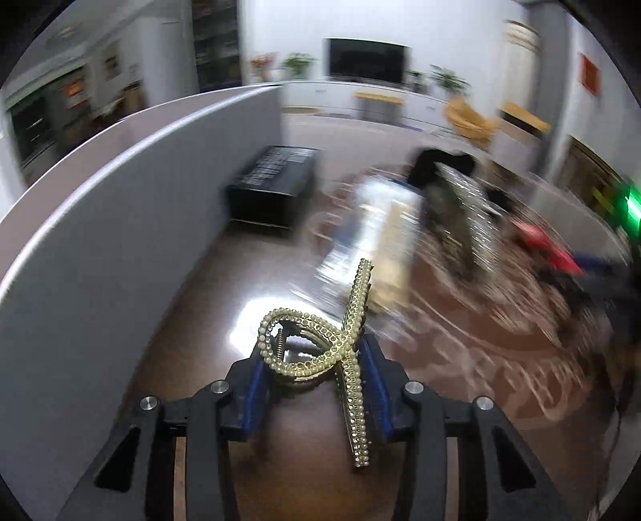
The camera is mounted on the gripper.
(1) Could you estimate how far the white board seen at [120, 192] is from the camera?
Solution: 9.0 cm
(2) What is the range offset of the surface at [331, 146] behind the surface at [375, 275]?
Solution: 19.3 cm
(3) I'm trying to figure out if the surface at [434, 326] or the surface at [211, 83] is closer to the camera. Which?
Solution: the surface at [434, 326]
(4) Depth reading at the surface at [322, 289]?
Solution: 17.4 cm
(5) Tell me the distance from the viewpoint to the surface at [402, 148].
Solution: 36.8 cm
